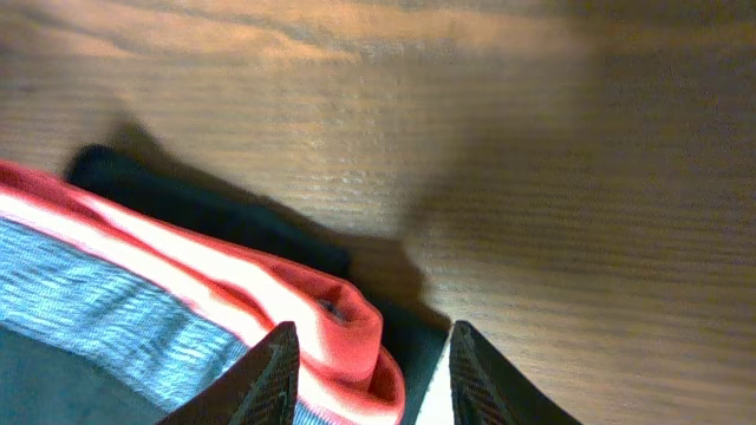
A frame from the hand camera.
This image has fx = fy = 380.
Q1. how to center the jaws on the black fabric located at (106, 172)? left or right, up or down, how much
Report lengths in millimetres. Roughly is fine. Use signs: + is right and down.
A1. [-121, -16]

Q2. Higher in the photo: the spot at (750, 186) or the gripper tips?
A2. the spot at (750, 186)

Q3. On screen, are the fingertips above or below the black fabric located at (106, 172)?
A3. below

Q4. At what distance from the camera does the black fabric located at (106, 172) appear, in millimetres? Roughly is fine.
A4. 171

